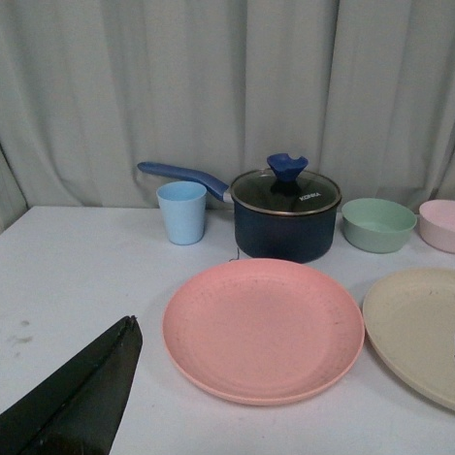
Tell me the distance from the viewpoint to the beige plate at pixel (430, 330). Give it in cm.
45.5
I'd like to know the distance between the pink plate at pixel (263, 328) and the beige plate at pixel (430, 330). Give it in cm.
19.7
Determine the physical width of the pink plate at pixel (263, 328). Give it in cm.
22.0
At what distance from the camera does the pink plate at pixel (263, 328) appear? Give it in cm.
46.0
